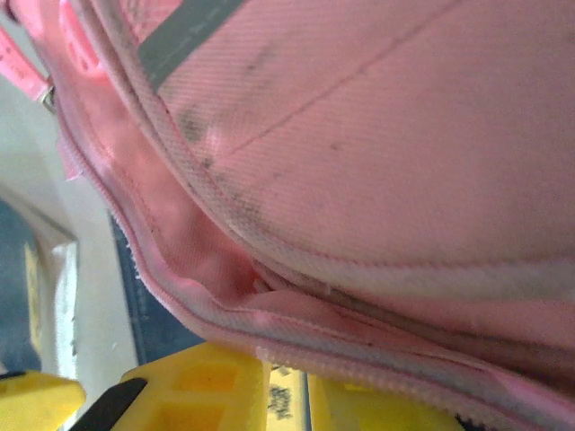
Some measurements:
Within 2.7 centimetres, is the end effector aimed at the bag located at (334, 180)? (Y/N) N
